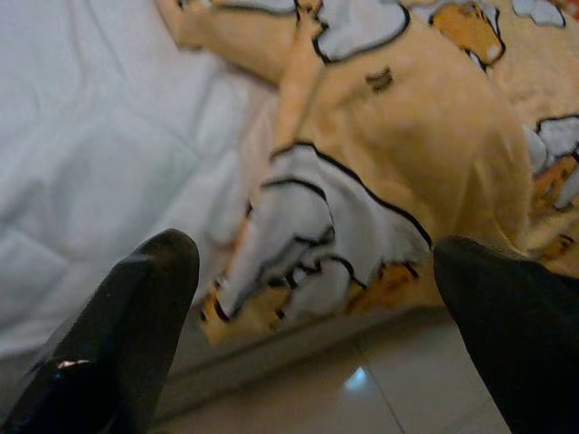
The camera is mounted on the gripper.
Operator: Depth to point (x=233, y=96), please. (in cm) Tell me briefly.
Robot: Looks like 31.6 cm.
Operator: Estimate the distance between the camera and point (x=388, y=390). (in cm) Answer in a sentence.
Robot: That's 82.0 cm.
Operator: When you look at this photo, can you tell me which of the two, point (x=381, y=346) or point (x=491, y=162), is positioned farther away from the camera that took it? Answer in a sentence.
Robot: That would be point (x=381, y=346).
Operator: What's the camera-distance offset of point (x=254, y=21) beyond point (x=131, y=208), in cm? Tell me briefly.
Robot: 6.5 cm farther.
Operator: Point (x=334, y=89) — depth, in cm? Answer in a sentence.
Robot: It's about 30.6 cm away.
